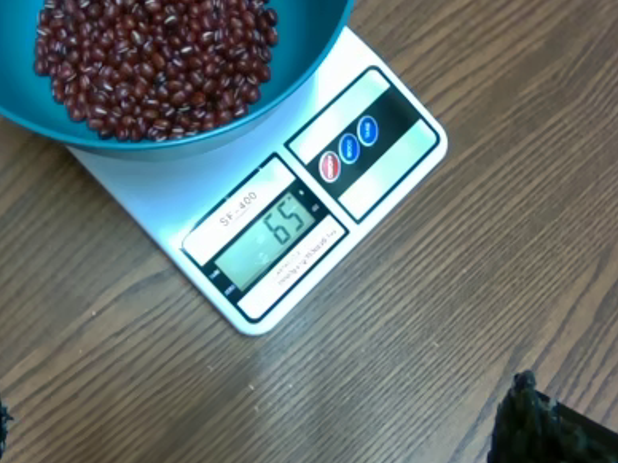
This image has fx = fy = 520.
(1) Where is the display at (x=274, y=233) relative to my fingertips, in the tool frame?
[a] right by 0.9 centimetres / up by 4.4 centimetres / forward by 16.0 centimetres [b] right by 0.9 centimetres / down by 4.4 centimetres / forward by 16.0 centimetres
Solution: b
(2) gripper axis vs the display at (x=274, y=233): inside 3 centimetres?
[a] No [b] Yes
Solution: a
